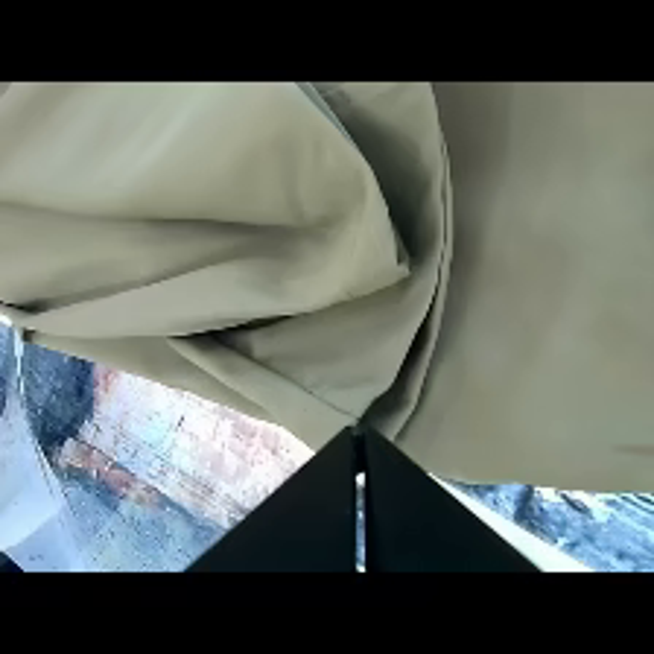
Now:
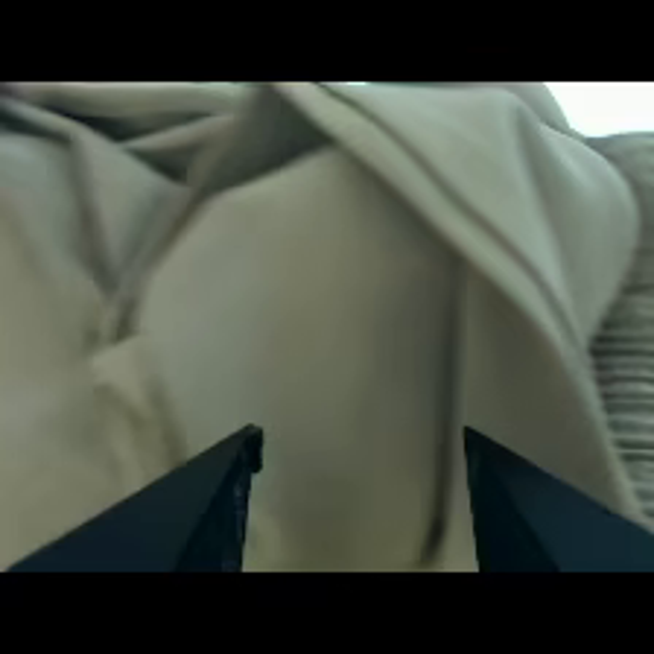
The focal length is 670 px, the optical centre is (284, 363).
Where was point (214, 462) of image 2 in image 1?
on the gripper
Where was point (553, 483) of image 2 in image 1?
on the gripper
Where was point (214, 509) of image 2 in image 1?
on the gripper
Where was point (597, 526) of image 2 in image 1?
on the gripper
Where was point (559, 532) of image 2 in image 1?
on the gripper
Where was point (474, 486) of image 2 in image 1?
on the gripper
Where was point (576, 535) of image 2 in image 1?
on the gripper
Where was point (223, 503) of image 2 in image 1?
on the gripper
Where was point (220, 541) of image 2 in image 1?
on the gripper
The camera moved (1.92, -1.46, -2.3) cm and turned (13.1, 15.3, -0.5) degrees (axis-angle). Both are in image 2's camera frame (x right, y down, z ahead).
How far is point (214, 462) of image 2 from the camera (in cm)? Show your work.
Same point in image 1: it moves with the camera, so can't triangulate
Estimated depth ≈ 14.2 cm
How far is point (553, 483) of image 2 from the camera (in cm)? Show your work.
Same point in image 1: it moves with the camera, so can't triangulate
Estimated depth ≈ 13.0 cm
